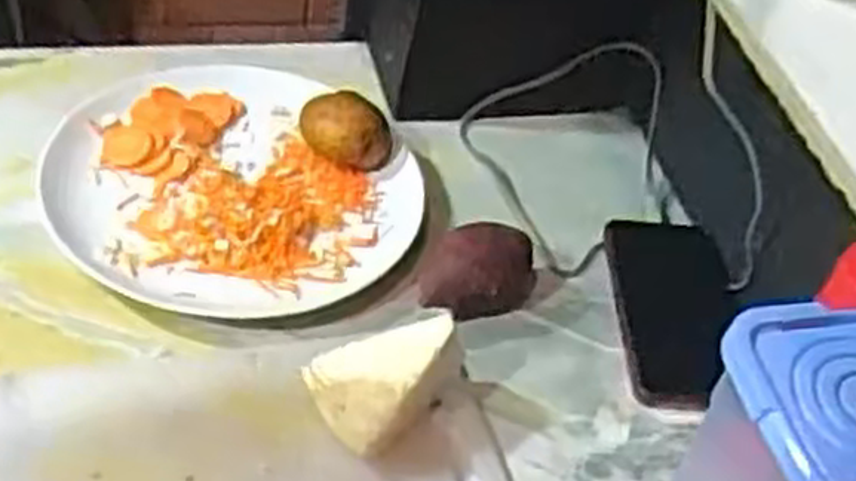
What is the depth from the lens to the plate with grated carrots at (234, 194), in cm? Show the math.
Opposite edges: (37, 194), (428, 194)
True span across the view ≈ 28.0 cm
Span in the image = 428 − 37 = 391 px
Focal length ≈ 1100 px
Distance = focal length × true span / span in the image = 1100 × 28.0 / 391 = 78.8 cm
